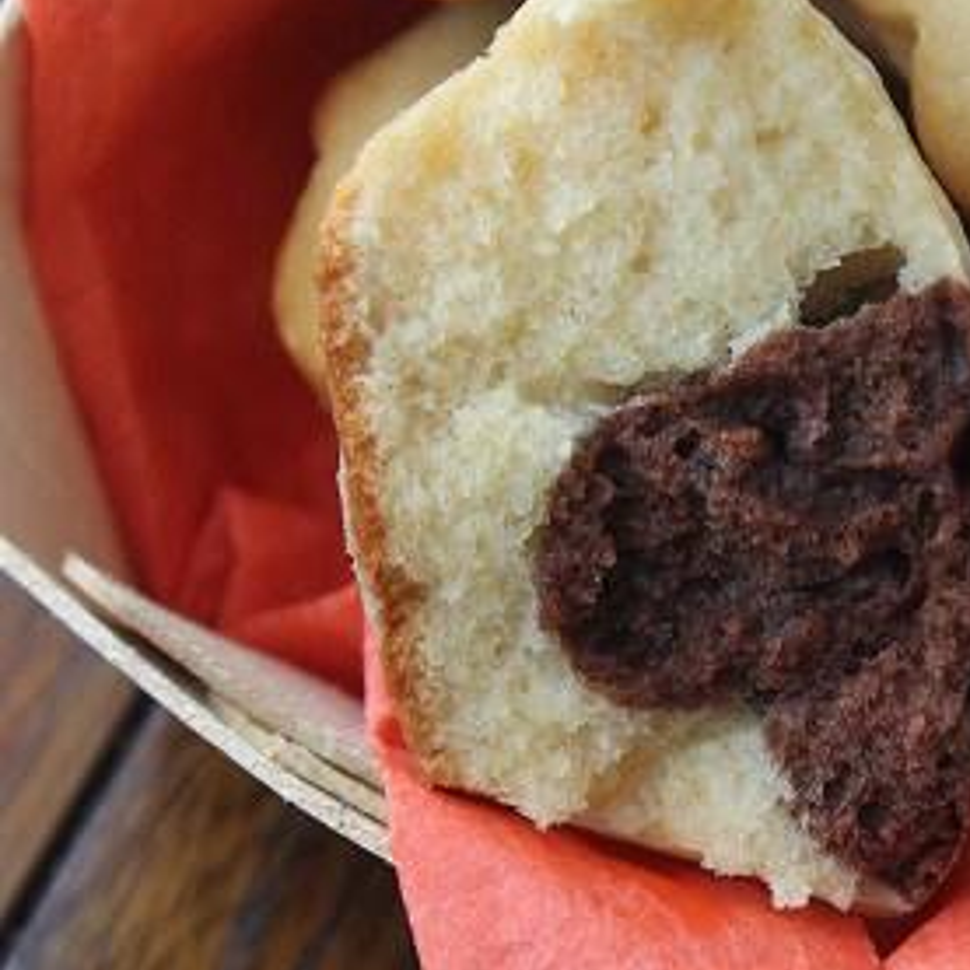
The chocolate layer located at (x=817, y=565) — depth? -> 0.283 meters
